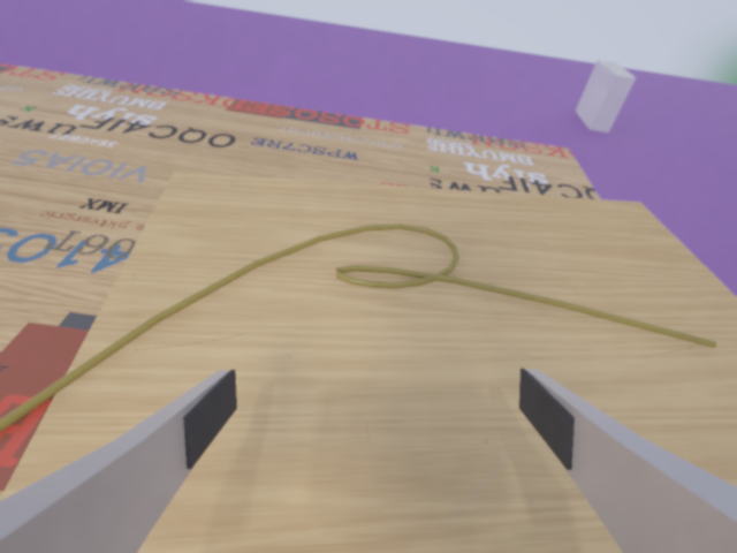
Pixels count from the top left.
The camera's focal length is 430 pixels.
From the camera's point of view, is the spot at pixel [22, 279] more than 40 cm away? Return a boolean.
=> false
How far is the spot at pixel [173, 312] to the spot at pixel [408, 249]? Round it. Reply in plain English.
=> The straight-line distance between the spot at pixel [173, 312] and the spot at pixel [408, 249] is 14 cm.
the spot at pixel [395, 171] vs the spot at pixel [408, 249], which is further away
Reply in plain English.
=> Between the spot at pixel [395, 171] and the spot at pixel [408, 249], the more distant from the lens is the spot at pixel [395, 171].
